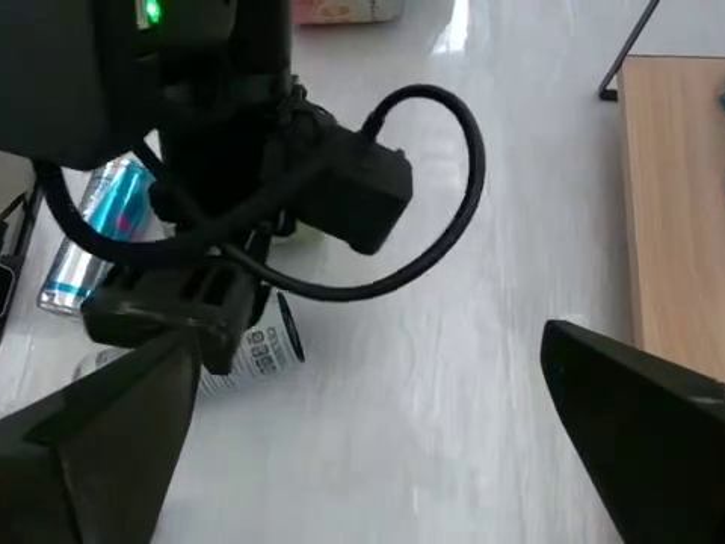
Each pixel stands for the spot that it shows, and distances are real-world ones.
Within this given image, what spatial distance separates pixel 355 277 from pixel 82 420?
1.131 feet

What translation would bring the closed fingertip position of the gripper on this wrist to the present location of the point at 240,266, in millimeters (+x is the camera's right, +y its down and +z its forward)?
(-48, -21, 73)

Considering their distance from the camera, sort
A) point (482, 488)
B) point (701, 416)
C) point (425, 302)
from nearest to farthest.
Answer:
point (701, 416) < point (482, 488) < point (425, 302)

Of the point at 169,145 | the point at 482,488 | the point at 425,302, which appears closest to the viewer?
the point at 169,145

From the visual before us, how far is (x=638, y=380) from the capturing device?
86mm

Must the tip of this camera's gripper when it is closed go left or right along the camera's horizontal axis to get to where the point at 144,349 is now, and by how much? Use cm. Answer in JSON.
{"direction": "left", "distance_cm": 4.2}

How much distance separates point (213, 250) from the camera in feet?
0.605

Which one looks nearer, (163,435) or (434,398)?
(163,435)

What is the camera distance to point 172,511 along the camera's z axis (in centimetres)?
34.5

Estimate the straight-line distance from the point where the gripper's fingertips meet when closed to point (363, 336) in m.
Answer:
0.279

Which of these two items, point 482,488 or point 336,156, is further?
point 482,488

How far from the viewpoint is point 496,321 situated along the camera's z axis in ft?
1.270

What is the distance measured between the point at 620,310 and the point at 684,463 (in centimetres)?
34.4

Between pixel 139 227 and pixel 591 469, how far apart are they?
1.293 ft

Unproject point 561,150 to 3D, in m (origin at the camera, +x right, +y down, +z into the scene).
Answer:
(0.171, -0.106, 0.438)

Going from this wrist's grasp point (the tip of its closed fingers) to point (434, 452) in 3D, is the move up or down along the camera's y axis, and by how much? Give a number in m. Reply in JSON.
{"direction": "down", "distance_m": 0.111}

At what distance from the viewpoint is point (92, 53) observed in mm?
106

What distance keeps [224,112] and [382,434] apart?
10.40 inches

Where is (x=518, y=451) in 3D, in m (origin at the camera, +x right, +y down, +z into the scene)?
(0.109, 0.126, 0.354)

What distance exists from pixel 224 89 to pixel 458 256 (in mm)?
272

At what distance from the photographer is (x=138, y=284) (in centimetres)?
16.7

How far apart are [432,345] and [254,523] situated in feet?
0.603

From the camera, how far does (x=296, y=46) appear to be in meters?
0.493

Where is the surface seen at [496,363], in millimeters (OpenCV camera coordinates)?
(99, 68, 375)

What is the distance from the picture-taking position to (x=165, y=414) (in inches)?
3.33

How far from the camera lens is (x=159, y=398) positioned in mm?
81

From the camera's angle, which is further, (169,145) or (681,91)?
(681,91)
